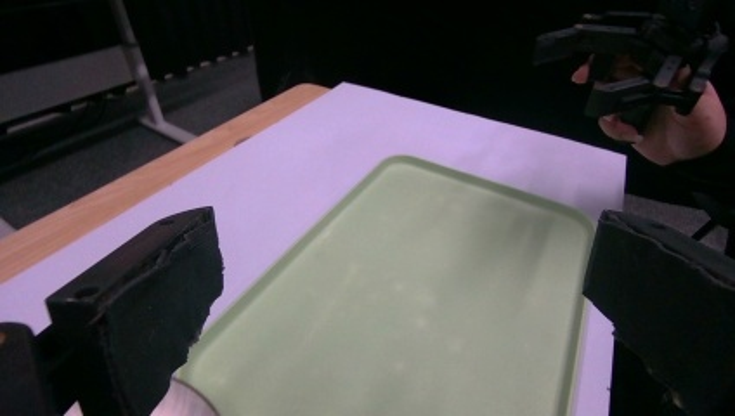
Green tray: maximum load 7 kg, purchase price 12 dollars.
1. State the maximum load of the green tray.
The green tray's maximum load is 7 kg.
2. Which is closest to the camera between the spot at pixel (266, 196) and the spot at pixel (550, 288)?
the spot at pixel (550, 288)
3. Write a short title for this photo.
Empty Green Tray on a Table
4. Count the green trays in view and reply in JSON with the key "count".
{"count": 1}
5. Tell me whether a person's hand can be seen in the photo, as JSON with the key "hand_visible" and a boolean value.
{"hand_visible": true}
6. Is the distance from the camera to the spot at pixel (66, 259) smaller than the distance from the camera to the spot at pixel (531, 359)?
nope
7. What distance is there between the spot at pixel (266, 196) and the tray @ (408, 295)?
0.216 meters
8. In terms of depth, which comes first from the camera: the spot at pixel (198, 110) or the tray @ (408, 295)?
the tray @ (408, 295)
